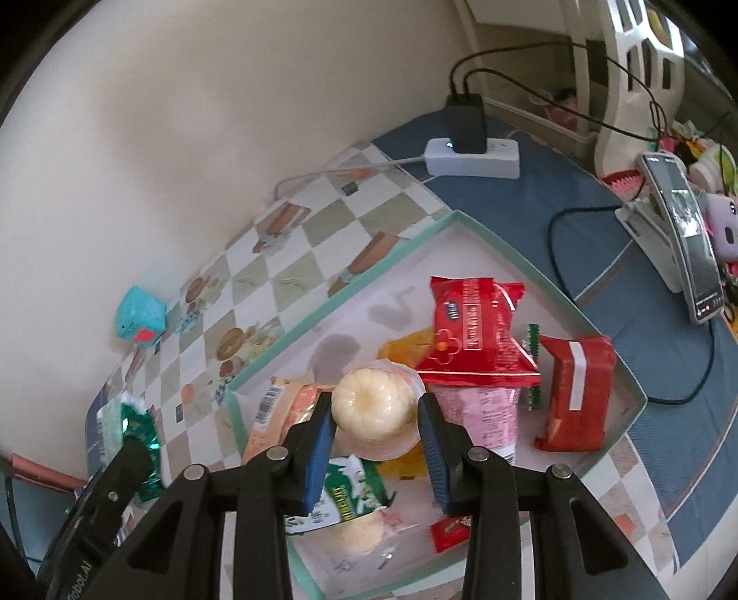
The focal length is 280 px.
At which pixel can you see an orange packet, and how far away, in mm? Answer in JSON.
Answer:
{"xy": [277, 416], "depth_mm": 190}

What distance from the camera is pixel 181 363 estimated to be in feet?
1.17

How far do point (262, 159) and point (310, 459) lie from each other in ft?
1.43

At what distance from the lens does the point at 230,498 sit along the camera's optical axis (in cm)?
6.0

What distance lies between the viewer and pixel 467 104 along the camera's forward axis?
21.5cm

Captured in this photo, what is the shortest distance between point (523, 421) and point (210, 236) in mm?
505

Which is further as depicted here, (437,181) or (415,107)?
(415,107)

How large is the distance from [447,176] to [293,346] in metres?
0.27

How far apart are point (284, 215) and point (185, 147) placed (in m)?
0.20

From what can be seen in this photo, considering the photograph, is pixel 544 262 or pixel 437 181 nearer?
pixel 544 262

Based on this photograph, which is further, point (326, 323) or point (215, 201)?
point (215, 201)

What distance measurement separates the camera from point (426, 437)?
0.10m

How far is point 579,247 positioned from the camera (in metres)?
0.21

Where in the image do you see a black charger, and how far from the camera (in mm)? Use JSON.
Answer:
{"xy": [467, 124], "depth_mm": 236}

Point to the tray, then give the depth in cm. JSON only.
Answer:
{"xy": [461, 216], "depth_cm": 24.0}

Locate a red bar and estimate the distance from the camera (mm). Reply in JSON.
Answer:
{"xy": [577, 393], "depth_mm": 140}

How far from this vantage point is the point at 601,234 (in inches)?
8.17

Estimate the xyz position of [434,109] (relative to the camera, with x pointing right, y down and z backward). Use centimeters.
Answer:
(10.8, -38.8, -39.3)

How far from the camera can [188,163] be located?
11.96 inches

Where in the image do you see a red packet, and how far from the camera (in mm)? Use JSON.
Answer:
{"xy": [475, 336], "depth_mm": 153}

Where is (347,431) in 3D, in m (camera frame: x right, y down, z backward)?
(-0.010, 0.041, -0.103)

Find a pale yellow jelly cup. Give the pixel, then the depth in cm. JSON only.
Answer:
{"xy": [375, 413], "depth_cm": 9.9}

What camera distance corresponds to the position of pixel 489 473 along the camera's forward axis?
2.59 inches
